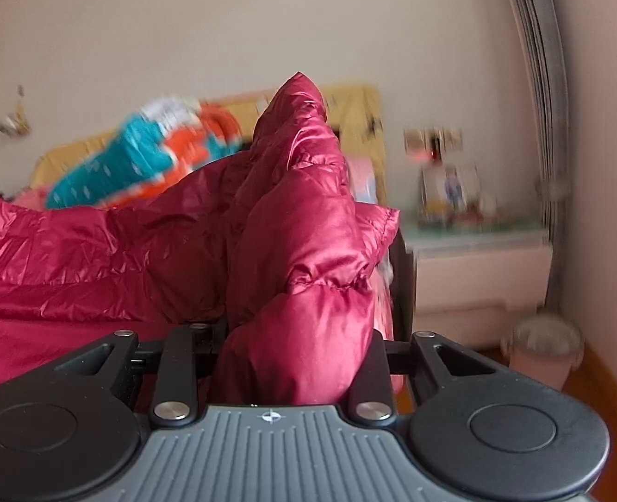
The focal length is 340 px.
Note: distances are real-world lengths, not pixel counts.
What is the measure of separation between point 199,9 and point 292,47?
47.6 cm

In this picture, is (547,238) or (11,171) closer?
(547,238)

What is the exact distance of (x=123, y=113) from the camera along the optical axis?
4.586 feet

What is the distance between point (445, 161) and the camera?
1234 mm

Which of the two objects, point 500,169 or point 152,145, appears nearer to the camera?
point 152,145

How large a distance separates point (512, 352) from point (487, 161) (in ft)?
2.426

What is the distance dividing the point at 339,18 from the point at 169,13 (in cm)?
77.4

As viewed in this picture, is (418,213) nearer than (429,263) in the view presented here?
No

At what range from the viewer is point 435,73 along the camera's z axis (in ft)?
3.697

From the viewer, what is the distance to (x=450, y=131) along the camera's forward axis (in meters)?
1.192

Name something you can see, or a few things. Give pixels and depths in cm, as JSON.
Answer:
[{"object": "white nightstand", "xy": [479, 268], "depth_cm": 95.9}, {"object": "pale bin", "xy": [546, 349], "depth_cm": 74.2}, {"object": "grey curtain", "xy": [539, 87], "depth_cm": 88.8}]

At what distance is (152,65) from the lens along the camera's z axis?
4.258 ft

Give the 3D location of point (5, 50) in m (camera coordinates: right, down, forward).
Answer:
(-2.056, -1.361, 1.368)

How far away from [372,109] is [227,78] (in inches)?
23.93

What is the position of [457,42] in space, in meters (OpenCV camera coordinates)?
(0.593, -0.776, 1.062)

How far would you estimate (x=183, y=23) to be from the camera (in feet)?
3.978

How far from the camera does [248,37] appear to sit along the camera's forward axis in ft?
3.933

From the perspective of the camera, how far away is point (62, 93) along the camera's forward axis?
1.417 meters
